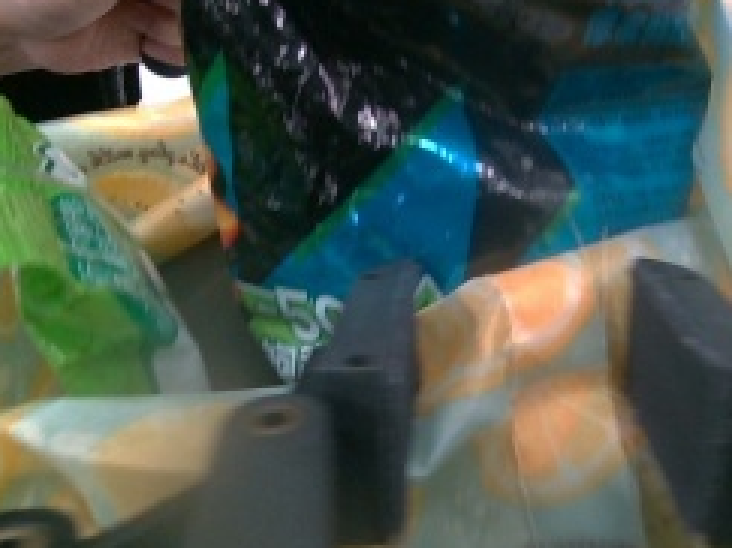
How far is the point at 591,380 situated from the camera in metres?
0.096

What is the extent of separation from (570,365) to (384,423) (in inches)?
1.49

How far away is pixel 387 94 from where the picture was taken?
11.9cm

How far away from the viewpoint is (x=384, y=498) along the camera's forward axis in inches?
2.85

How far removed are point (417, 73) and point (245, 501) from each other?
3.37 inches

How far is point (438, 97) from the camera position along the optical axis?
0.387ft

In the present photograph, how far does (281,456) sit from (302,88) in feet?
0.251

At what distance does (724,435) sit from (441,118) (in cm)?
7.4

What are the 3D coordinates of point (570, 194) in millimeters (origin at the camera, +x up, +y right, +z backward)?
(15, 38, -118)

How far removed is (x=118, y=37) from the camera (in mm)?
275

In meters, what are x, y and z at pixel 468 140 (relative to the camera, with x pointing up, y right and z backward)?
(0.024, 0.019, -0.117)

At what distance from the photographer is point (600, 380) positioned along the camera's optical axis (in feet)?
0.314

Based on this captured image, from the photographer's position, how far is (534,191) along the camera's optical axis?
4.64 inches

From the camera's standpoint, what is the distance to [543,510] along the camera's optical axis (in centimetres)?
9.0

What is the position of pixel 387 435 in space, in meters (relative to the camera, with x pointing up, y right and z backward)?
(-0.017, 0.002, -0.071)

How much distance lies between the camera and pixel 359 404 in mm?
71
